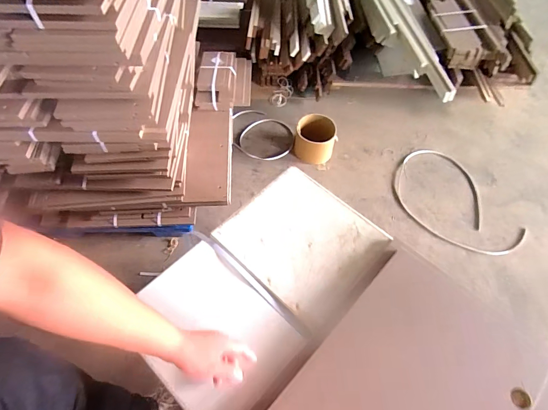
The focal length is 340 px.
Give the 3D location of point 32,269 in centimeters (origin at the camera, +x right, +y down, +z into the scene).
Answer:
(-26.6, 7.1, 37.0)

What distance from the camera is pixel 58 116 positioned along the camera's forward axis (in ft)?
3.232

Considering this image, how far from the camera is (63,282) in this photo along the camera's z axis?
0.393 metres

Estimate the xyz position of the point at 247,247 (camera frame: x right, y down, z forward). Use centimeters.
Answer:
(-6.3, 9.8, 78.6)

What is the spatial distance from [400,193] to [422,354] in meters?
1.183

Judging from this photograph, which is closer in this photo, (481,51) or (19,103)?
(19,103)

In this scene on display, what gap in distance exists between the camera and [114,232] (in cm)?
153.1

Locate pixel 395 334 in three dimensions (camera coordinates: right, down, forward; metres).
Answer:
(0.267, 0.284, 0.738)

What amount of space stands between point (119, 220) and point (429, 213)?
146.5 cm

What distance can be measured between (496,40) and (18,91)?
2.429 m

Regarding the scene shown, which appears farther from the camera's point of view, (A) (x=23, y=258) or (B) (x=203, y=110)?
(B) (x=203, y=110)

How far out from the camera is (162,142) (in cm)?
110.1

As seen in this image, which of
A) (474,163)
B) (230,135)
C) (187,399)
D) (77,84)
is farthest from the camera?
(474,163)

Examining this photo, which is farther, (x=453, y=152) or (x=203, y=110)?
(x=453, y=152)

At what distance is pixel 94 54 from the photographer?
33.71 inches

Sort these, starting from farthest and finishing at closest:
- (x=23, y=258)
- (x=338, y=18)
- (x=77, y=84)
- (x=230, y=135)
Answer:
(x=338, y=18), (x=230, y=135), (x=77, y=84), (x=23, y=258)

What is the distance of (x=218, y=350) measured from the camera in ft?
1.852

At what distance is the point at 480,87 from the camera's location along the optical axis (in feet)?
6.812

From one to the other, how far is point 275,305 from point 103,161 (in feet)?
2.713

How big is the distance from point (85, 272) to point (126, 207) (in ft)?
3.241

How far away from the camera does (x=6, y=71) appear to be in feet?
2.896

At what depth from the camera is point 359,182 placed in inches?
71.65

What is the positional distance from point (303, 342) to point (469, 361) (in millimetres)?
336
